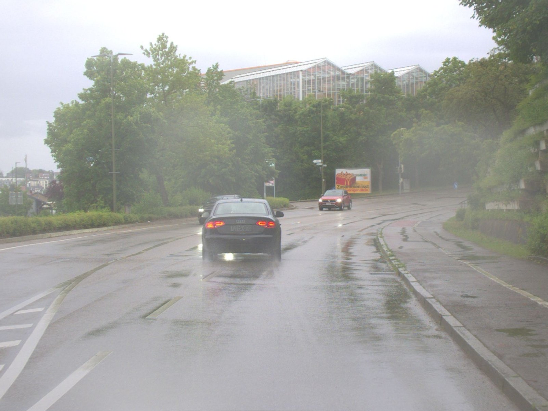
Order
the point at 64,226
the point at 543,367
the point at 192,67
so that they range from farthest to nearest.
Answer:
the point at 192,67, the point at 64,226, the point at 543,367

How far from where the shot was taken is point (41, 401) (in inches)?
316

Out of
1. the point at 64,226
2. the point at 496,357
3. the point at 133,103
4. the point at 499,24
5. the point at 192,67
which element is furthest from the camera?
the point at 192,67

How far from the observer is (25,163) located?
30240mm

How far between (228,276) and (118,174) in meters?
33.7

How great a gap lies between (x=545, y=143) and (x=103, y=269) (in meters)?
16.9

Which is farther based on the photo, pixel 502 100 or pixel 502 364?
pixel 502 100

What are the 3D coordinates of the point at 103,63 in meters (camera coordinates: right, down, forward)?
(-8.67, -7.17, 59.60)

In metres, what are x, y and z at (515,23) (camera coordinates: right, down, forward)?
(7.07, -5.30, 34.52)

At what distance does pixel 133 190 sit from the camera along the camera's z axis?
58.2 metres

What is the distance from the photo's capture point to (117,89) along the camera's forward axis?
2363 inches

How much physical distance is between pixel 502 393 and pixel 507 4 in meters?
28.6

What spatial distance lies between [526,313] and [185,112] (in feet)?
175

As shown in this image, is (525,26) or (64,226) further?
(64,226)

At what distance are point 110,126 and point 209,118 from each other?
7336mm

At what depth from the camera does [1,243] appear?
2975 centimetres

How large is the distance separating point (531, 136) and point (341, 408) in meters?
32.1

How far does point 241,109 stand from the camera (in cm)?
7733

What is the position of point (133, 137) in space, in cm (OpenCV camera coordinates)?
(-691, -331, 5741)

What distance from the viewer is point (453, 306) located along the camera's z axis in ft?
45.9

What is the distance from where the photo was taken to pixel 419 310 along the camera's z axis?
47.7 ft

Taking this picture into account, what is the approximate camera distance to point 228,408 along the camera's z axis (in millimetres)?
7929
